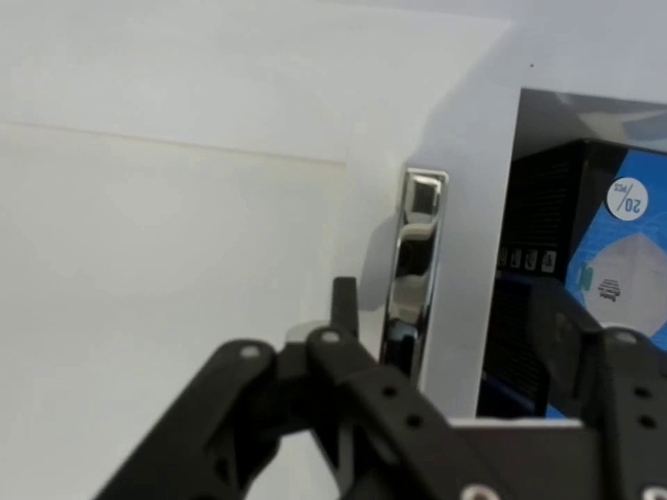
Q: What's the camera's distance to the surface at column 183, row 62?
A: Approximately 19.5 centimetres.
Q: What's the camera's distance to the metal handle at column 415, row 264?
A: Approximately 14.9 centimetres.
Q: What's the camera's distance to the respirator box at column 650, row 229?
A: Approximately 25.2 centimetres.
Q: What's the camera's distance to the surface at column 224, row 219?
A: Approximately 19.3 centimetres.
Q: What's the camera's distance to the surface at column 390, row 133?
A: Approximately 18.2 centimetres.
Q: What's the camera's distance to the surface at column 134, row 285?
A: Approximately 19.7 centimetres.
